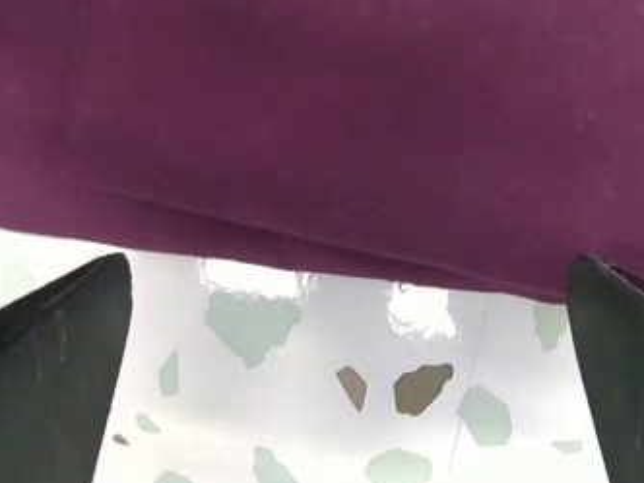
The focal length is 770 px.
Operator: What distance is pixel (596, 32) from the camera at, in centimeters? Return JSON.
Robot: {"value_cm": 17}
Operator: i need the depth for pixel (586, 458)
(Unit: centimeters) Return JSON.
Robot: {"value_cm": 21}
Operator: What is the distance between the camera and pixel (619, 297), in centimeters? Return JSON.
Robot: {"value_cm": 12}
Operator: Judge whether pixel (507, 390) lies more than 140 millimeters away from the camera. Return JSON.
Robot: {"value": true}
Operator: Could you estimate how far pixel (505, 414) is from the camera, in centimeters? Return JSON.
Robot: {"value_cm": 21}
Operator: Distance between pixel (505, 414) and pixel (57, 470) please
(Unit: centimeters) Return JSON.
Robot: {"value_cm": 13}
